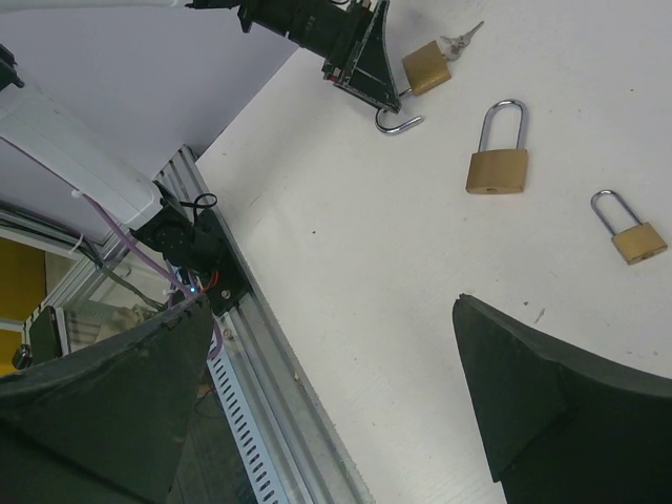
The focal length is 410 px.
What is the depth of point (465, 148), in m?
0.471
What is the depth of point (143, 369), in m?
0.095
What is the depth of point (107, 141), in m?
0.753
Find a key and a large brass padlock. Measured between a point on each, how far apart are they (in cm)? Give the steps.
Key: at (456, 44), depth: about 52.9 cm
Large brass padlock: at (425, 67), depth: about 52.9 cm
Offset in the image plane: about 5.1 cm
Depth offset = 52.9 - 52.9 = 0.0 cm
Distance = sqrt(offset in the image plane^2 + depth offset^2) = sqrt(5.1^2 + 0.0^2) = 5.1 cm
